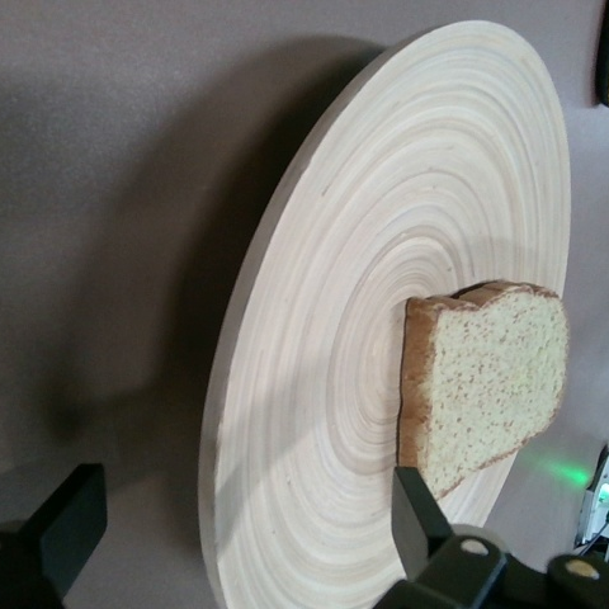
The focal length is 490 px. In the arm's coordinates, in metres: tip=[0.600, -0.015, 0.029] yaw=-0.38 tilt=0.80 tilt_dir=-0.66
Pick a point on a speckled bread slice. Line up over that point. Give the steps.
Speckled bread slice: pixel (485, 352)
Spot straight below the gripper: (246, 494)
Error right in the picture ≈ 0.170 m
Error up in the picture ≈ 0.005 m
Picture right, in the arm's axes = (cos(yaw), sin(yaw)) = (cos(-0.38), sin(-0.38)) = (0.929, -0.371)
Picture up, in the arm's axes = (-sin(yaw), cos(yaw)) = (0.371, 0.929)
Move = error right · picture right + error up · picture up = 0.170 · (0.929, -0.371) + 0.005 · (0.371, 0.929) = (0.160, -0.058) m
Target = tip + move = (0.600, -0.015) + (0.160, -0.058) = (0.760, -0.073) m
Distance to move = √(0.160² + (-0.058)²) = 0.170 m
Lined up to begin with (within 0.02 m)? 0.170 ≥ 0.02, so no
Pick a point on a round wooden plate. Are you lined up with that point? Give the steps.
Round wooden plate: pixel (425, 187)
Spot straight below the gripper: (246, 494)
Error right in the picture ≈ 0.117 m
Error up in the picture ≈ 0.095 m
Picture right, in the arm's axes = (cos(yaw), sin(yaw)) = (cos(-0.38), sin(-0.38)) = (0.929, -0.371)
Picture up, in the arm's axes = (-sin(yaw), cos(yaw)) = (0.371, 0.929)
Move = error right · picture right + error up · picture up = 0.117 · (0.929, -0.371) + 0.095 · (0.371, 0.929) = (0.144, 0.045) m
Target = tip + move = (0.600, -0.015) + (0.144, 0.045) = (0.744, 0.030) m
Distance to move = √(0.144² + 0.045²) = 0.151 m
Lined up (within 0.02 m)? 0.151 ≥ 0.02, so no
